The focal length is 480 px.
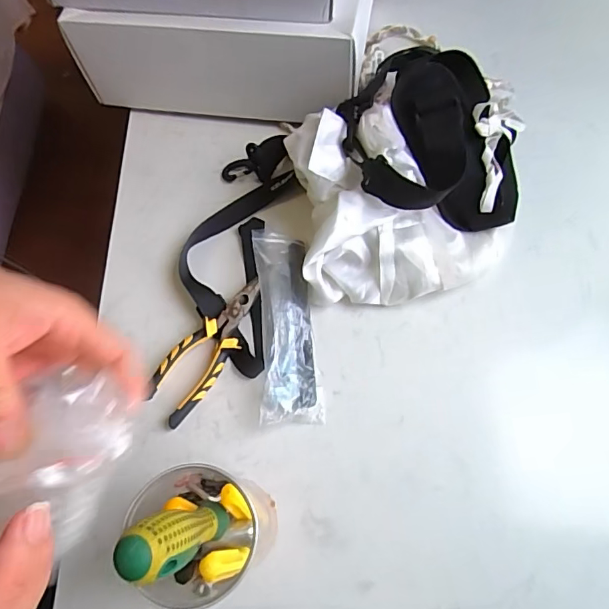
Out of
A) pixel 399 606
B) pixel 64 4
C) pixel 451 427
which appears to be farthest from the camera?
pixel 64 4

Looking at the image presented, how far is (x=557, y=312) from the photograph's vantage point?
53.9 centimetres

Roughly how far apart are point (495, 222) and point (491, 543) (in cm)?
32.7

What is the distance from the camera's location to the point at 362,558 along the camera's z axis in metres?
0.447

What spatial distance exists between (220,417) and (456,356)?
0.262 meters

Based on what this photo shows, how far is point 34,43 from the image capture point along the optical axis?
4.306 feet

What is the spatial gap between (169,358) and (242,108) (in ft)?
1.140

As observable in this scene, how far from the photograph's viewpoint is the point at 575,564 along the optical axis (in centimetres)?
43.9

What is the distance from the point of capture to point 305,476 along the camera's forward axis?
47.7 centimetres

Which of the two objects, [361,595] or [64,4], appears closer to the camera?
[361,595]

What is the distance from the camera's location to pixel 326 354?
1.716 ft

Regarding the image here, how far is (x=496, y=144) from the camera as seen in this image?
1.691ft

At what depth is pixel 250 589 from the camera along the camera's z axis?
0.442 metres

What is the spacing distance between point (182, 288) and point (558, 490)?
449mm

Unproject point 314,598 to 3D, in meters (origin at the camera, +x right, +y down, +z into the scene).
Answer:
(0.009, 0.269, 0.437)

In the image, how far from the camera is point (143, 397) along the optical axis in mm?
495

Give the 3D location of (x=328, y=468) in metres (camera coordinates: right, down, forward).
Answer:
(0.024, 0.165, 0.480)

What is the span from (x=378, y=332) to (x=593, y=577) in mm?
299

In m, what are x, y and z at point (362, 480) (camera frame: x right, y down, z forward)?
(0.057, 0.175, 0.476)

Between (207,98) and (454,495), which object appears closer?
(454,495)

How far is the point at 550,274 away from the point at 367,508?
0.333 metres

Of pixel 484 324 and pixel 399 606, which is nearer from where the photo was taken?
pixel 399 606

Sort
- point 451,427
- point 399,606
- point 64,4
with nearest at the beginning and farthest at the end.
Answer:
point 399,606 → point 451,427 → point 64,4
